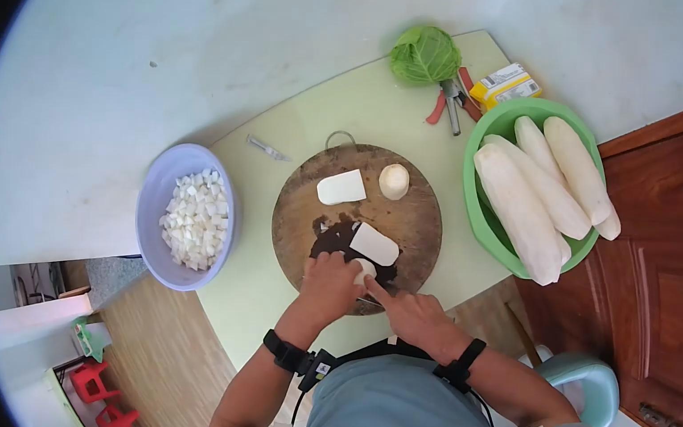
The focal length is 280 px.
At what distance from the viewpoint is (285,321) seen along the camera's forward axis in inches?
13.83

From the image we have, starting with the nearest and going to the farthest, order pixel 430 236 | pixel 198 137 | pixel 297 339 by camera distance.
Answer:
pixel 297 339, pixel 430 236, pixel 198 137

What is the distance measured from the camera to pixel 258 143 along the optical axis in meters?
0.60

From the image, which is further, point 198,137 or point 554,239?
point 198,137

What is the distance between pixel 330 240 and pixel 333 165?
147 millimetres

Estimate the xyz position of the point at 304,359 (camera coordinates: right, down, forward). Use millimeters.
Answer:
(-57, 202, 344)

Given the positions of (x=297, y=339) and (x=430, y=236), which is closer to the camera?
(x=297, y=339)

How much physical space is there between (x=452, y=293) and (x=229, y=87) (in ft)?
2.00

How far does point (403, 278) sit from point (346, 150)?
274mm

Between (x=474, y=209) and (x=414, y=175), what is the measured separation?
14.1cm

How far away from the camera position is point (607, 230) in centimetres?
31.7

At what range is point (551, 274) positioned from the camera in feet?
1.09

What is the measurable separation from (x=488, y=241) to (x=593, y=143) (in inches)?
12.68

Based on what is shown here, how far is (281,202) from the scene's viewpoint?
0.55m

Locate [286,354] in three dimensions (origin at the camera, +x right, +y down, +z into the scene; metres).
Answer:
(-0.078, 0.184, 0.324)

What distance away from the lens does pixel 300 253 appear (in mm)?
534

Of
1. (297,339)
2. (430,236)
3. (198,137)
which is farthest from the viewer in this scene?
(198,137)

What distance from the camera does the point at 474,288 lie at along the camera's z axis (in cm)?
51.8

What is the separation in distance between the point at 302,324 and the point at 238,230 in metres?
0.33

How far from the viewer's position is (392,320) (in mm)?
412

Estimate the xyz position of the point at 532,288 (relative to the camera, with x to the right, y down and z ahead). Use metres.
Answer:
(0.821, 0.328, 0.953)

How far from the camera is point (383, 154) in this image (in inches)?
20.65

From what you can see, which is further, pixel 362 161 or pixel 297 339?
pixel 362 161
